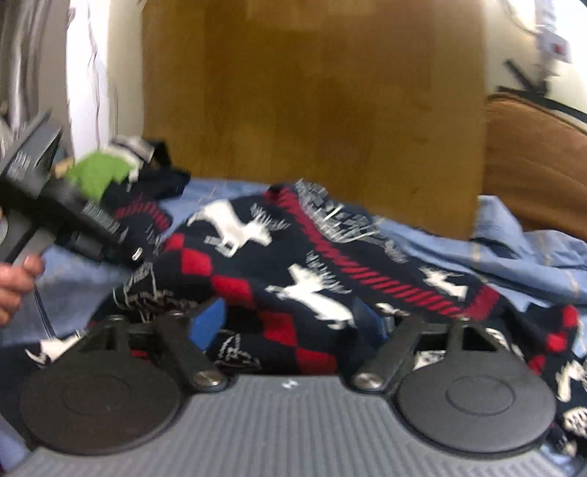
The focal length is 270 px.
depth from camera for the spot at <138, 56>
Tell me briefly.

Close to 0.532 m.

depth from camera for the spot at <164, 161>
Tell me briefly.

Close to 0.469 m.

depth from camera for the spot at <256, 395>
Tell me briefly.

Close to 0.052 m.

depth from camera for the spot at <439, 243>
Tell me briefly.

Close to 0.312 m.

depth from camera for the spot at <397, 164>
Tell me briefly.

Close to 0.334 m.

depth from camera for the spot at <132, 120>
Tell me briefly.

Close to 0.635 m.

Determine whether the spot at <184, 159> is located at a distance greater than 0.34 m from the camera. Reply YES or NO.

YES

